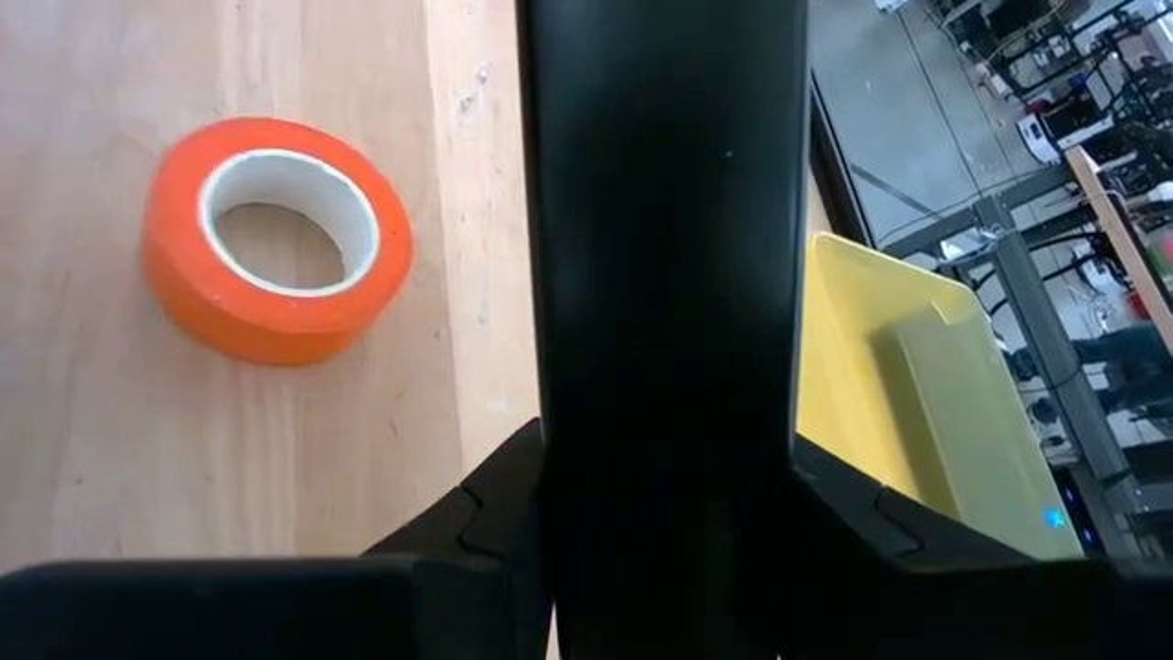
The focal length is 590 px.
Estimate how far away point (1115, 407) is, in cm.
204.9
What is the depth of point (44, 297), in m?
0.133
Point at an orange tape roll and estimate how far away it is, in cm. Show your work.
Location: (250, 162)
Edges: (237, 357), (313, 129)
Span in the image = √((313 - 237)² + (357 - 129)²) = 240 px
Physical span ≈ 6.5 cm
Depth = focal length · physical span / span in the image = 590 · 6.5 / 240 = 16.0 cm
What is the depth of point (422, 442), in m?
0.176
